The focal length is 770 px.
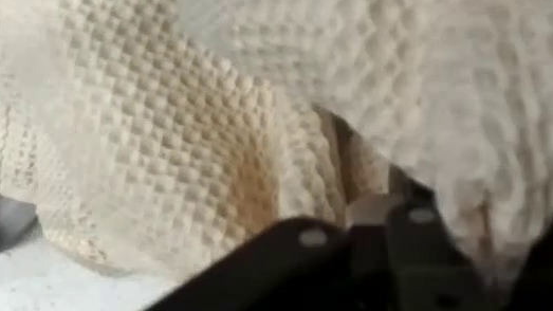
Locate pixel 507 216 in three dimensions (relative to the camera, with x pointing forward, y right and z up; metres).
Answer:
(0.120, 0.036, -0.009)

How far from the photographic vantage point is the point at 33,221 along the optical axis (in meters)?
0.336

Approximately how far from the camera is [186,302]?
0.346 ft

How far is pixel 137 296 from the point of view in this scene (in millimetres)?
359

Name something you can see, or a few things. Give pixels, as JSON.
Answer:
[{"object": "cream cloth", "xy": [140, 77]}]

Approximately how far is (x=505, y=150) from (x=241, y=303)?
0.047 metres

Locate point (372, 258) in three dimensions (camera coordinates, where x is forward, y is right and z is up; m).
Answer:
(0.119, 0.015, -0.016)

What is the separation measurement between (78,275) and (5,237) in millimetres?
37

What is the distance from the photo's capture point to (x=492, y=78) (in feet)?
0.398

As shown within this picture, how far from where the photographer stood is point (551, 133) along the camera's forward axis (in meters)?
0.120

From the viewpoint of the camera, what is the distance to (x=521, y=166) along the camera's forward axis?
0.389ft

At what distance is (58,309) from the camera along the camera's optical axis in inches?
14.24

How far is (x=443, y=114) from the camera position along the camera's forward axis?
125 millimetres
